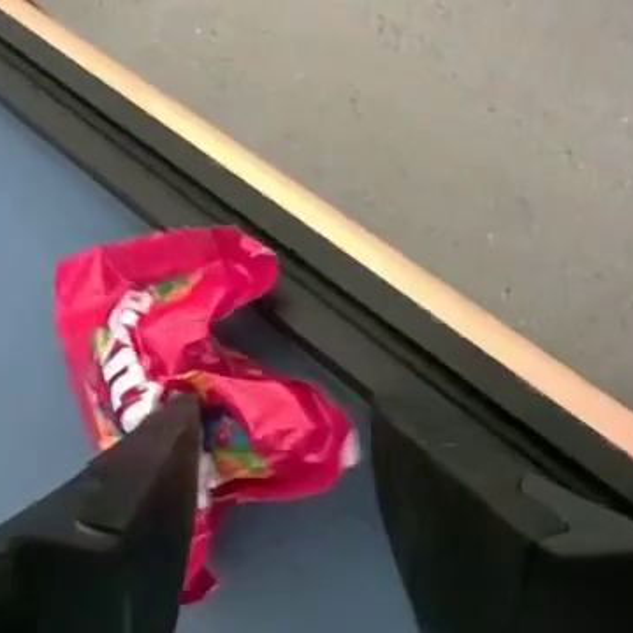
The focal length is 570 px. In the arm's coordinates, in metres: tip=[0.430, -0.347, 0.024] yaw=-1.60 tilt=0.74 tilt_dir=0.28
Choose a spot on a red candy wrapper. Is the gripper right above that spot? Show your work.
Red candy wrapper: at (146, 289)
Where the gripper would land: (291, 415)
Offset right in the picture ~ -0.026 m
Offset up in the picture ~ 0.024 m
Picture right, in the arm's axes = (cos(yaw), sin(yaw)) = (cos(-1.60), sin(-1.60)) = (-0.029, -1.000)
Picture up, in the arm's axes = (-sin(yaw), cos(yaw)) = (1.000, -0.029)
Move = offset right * picture right + offset up * picture up = -0.026 * (-0.029, -1.000) + 0.024 * (1.000, -0.029) = (0.025, 0.025) m
Goal = tip + move = (0.430, -0.347) + (0.025, 0.025) = (0.455, -0.322) m
Length of the move = sqrt(0.025**2 + 0.025**2) = 0.035 m
Lined up (within 0.02 m)? 0.035 >= 0.02, so no
